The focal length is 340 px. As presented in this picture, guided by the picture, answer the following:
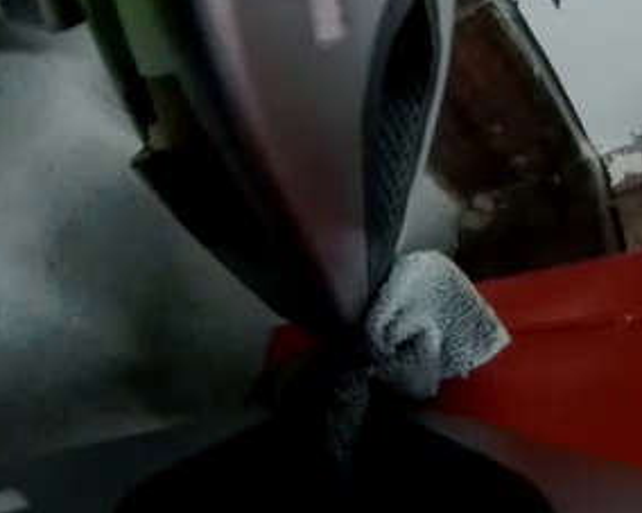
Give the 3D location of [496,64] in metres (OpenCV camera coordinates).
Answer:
(0.130, -0.143, 0.212)

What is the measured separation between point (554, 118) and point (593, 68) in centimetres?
5.2

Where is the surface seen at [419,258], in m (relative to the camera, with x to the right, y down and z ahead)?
(0.030, 0.001, 0.102)

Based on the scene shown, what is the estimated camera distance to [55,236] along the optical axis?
0.455 feet

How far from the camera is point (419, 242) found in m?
0.305

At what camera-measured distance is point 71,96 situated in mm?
153

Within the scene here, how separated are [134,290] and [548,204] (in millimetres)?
332

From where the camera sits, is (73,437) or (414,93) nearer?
(414,93)

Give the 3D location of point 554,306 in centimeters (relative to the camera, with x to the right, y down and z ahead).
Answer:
(6.9, 1.6, 8.9)

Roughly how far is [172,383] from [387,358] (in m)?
0.114

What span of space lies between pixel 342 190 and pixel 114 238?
13.2 centimetres

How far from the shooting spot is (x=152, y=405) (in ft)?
0.482

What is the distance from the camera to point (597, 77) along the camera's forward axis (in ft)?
0.663

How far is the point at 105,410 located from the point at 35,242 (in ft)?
0.266

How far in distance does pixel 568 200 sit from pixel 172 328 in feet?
1.069

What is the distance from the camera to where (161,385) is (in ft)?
0.498

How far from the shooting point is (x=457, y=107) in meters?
0.258

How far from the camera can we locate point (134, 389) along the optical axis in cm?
14.4

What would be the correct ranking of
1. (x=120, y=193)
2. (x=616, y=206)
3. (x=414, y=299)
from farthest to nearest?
(x=616, y=206)
(x=120, y=193)
(x=414, y=299)

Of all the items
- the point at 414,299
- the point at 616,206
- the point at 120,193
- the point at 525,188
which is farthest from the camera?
the point at 525,188

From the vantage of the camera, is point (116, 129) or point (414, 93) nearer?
point (414, 93)

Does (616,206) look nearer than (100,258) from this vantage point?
No

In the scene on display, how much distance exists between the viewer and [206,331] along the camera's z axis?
0.170 m
